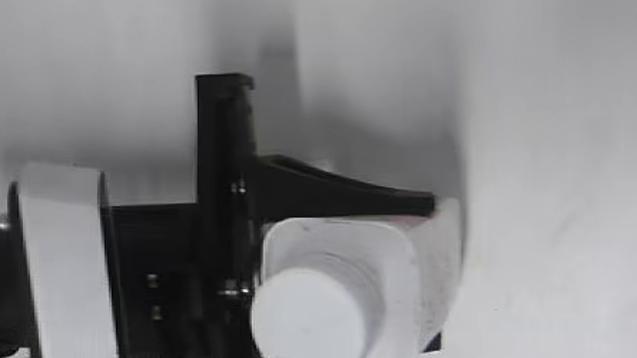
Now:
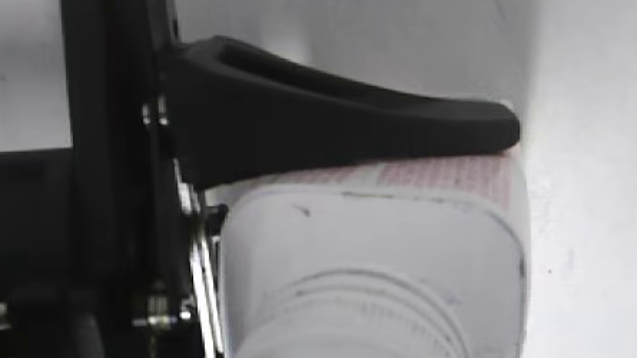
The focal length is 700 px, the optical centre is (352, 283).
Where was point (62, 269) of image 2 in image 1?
[185, 258]
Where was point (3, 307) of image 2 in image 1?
[154, 275]
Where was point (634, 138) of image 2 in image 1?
[535, 222]
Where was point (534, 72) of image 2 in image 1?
[470, 181]
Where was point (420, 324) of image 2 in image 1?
[348, 271]
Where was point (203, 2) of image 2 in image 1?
[277, 140]
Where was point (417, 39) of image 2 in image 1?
[400, 161]
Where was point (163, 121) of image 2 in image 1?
[242, 190]
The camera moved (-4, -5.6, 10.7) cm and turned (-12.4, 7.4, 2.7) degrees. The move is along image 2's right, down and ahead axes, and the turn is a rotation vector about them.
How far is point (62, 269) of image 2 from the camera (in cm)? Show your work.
In image 1: (185, 258)
Lens distortion: small
Without the rotation = (185, 258) rotated by (12.4, -7.4, -2.7) degrees = (74, 109)
Shift in y = 109 - 269 = -160 px
Pixels from centre = 109 - 283 = -174 px
Depth = (focal length * move down - pixels from centre * move ahead) / shift = (700 * (-5.6) - (-174) * 10.7) / (-160) = (-3920 - (-1861.8)) / (-160) = -2058.2 / (-160) = 12.9 cm
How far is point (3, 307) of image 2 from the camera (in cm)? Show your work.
In image 1: (154, 275)
Lens distortion: small
Without the rotation = (154, 275) rotated by (12.4, -7.4, -2.7) degrees = (41, 129)
Shift in y = 129 - 307 = -178 px
Pixels from centre = 129 - 283 = -154 px
Depth = (focal length * move down - pixels from centre * move ahead) / shift = (700 * (-5.6) - (-154) * 10.7) / (-178) = (-3920 - (-1647.8)) / (-178) = -2272.2 / (-178) = 12.8 cm
